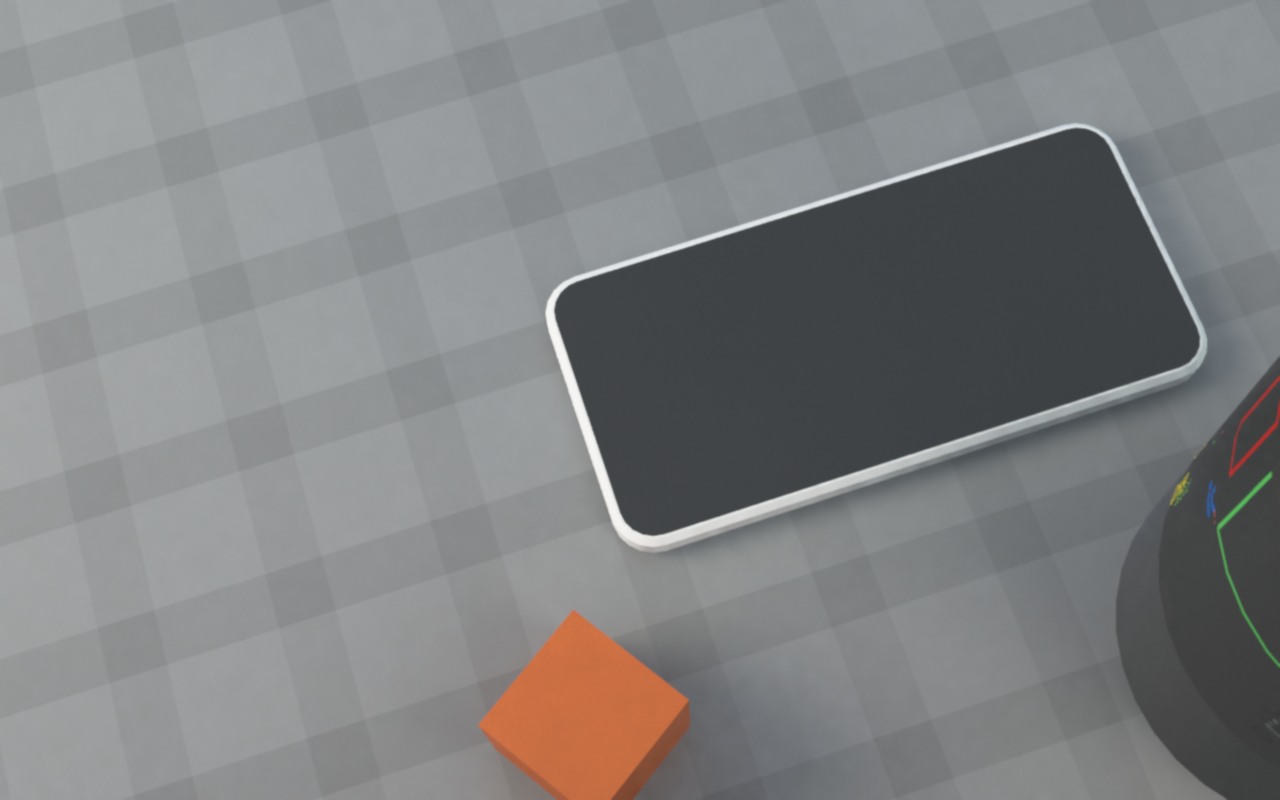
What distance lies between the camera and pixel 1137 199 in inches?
16.42

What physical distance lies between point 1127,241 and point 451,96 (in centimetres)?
17.4

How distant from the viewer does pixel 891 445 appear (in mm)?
397

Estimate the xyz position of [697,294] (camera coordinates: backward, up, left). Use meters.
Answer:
(-0.412, 0.025, -0.014)

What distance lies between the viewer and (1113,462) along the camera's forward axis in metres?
0.40

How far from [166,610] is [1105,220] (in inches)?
9.52

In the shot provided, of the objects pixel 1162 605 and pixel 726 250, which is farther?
pixel 726 250

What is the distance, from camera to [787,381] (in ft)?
1.32

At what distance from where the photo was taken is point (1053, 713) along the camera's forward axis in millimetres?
382

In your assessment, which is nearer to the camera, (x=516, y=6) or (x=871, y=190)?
(x=871, y=190)

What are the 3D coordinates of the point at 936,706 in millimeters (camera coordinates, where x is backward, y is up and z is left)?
(-384, -69, -66)

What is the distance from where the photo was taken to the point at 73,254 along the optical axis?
0.43 meters

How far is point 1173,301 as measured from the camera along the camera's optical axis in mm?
407

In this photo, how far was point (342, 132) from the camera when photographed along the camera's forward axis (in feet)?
1.45

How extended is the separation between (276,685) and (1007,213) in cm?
20.6

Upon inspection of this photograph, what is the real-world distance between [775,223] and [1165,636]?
0.446 feet

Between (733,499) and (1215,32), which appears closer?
(733,499)
